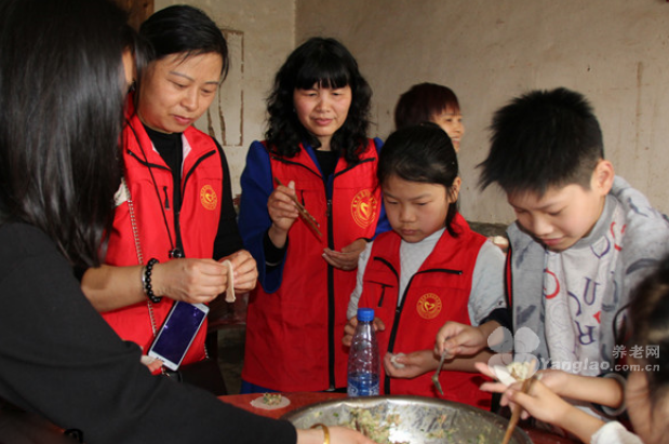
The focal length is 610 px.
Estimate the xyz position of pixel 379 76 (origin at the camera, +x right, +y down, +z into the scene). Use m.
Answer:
(0.39, -1.27, 5.39)

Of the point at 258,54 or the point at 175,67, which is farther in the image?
the point at 258,54

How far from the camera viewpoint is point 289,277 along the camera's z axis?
7.97ft

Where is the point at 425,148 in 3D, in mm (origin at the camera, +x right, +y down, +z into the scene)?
(300, -243, 2040)

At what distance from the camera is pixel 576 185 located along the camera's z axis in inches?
57.4

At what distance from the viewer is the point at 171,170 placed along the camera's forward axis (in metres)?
2.07

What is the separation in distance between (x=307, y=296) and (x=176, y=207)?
0.66m

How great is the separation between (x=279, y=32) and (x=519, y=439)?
19.5ft

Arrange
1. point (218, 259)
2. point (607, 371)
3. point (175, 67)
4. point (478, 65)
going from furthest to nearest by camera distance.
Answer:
1. point (478, 65)
2. point (218, 259)
3. point (175, 67)
4. point (607, 371)

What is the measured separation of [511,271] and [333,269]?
0.82m

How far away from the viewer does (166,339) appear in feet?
6.23

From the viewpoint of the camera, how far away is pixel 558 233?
1.53 m

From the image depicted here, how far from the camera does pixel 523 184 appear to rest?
1.46 meters

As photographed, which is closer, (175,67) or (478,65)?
(175,67)

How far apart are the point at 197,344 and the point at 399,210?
2.71 ft

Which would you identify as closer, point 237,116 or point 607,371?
point 607,371

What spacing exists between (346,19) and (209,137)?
3954 mm

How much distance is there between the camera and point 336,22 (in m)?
6.00

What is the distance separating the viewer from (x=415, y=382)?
2.02 metres

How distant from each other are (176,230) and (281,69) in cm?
93

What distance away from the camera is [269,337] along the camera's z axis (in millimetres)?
2457

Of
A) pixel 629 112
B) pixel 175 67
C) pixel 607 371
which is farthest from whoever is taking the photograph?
pixel 629 112

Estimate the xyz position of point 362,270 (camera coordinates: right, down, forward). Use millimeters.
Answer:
(106, 185, 2312)
